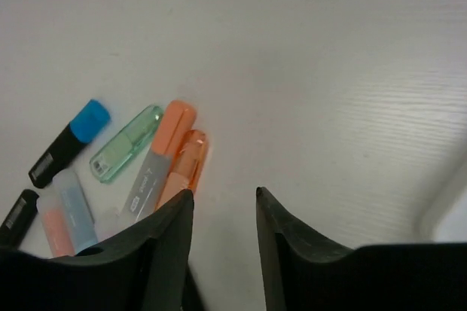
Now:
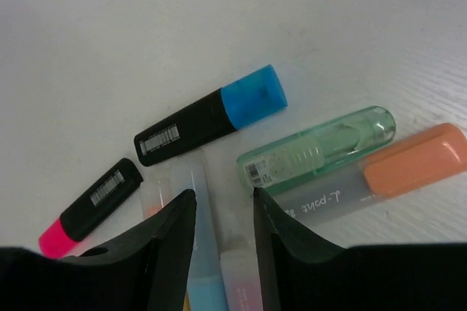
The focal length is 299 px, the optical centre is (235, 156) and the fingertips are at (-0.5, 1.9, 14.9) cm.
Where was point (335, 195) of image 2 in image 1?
[149, 171]
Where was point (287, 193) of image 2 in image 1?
[118, 173]
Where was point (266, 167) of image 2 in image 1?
[103, 159]
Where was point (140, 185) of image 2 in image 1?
[37, 200]
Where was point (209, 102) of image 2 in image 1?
[65, 134]
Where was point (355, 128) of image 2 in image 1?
[143, 121]
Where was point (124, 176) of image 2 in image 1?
[26, 199]
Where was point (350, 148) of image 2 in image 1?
[143, 133]
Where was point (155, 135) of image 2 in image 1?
[39, 164]
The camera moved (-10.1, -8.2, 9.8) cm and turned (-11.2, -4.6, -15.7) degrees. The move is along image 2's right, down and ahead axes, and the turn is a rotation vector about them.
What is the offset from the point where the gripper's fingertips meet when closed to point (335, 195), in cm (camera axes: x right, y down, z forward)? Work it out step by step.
Same point in image 1: (149, 171)
Lens distortion: small
With the camera's turn undone = (149, 171) rotated by (11.2, 4.6, 15.7) degrees = (180, 93)
Shift in x = 180 - 335 = -155 px
Pixels from centre = 180 - 235 = -55 px
Depth = (focal length × move right - pixels from centre × move ahead) / shift = (299 × (-10.1) - (-55) × 9.8) / (-155) = (-3019.9 - (-539)) / (-155) = -2480.9 / (-155) = 16.0 cm
Right of the camera = (x - centre x) × depth / focal length = (335 - 235) × 16.0 / 299 = 5.4 cm
Down from the camera = (y - centre y) × depth / focal length = (195 - 156) × 16.0 / 299 = 2.1 cm
Offset = (right, down, depth) - fingertips = (5.4, 2.1, 16.0) - (-0.5, 1.9, 14.9) = (5.9, 0.2, 1.1) cm
Between the fingers? no
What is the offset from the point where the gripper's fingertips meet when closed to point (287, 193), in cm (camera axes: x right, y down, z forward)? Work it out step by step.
Same point in image 1: (118, 173)
Lens distortion: small
With the camera's turn undone = (118, 173) rotated by (11.2, 4.6, 15.7) degrees = (151, 86)
Shift in x = 151 - 287 = -136 px
Pixels from centre = 151 - 235 = -84 px
Depth = (focal length × move right - pixels from centre × move ahead) / shift = (299 × (-10.1) - (-84) × 9.8) / (-136) = (-3019.9 - (-823.2)) / (-136) = -2196.7 / (-136) = 16.2 cm
Right of the camera = (x - centre x) × depth / focal length = (287 - 235) × 16.2 / 299 = 2.8 cm
Down from the camera = (y - centre y) × depth / focal length = (193 - 156) × 16.2 / 299 = 2.0 cm
Offset = (right, down, depth) - fingertips = (2.8, 2.0, 16.2) - (-0.5, 1.9, 14.9) = (3.3, 0.1, 1.3) cm
Between the fingers? maybe
